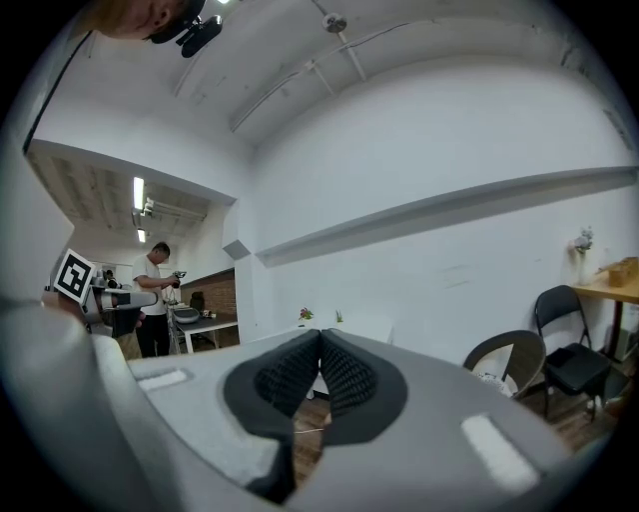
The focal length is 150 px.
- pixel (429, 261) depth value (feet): 3
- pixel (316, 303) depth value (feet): 4
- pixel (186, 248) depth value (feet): 13
